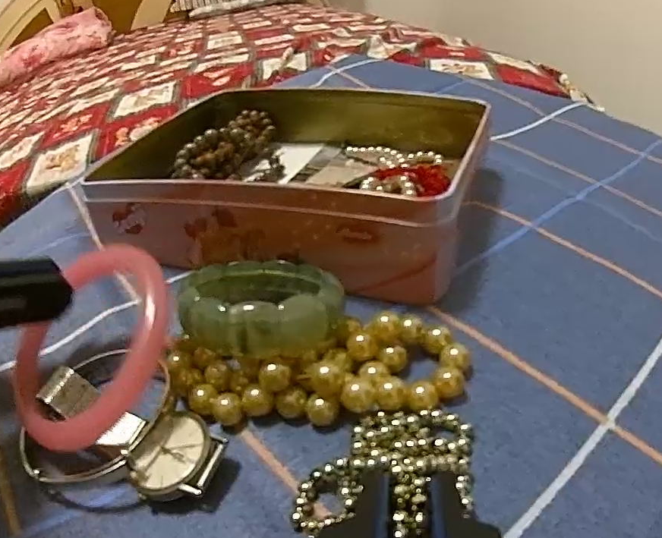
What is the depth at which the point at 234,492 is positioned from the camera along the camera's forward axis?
0.129 metres

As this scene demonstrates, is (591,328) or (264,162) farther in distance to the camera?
(264,162)

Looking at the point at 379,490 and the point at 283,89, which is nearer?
the point at 379,490

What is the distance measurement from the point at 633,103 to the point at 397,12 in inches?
58.67

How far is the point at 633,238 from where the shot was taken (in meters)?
0.222

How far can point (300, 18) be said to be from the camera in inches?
45.60

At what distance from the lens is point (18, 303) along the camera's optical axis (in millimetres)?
143

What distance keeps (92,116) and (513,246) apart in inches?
20.97

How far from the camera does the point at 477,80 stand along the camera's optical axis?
42.6 centimetres

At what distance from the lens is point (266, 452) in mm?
140

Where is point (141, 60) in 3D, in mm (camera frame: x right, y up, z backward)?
(-437, 489, -923)

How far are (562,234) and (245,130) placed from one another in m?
0.206

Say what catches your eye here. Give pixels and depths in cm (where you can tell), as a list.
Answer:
- silver watch [166, 450]: 13.1 cm
- gold pearl string [333, 374]
- silver ball-chain necklace [409, 435]
- green bracelet [261, 306]

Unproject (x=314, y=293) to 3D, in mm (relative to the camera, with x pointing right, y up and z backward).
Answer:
(-5, -8, -154)

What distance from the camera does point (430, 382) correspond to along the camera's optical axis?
149 millimetres

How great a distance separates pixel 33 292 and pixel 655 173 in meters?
0.390

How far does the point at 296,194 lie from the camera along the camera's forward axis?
0.182 m

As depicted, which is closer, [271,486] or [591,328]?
[271,486]
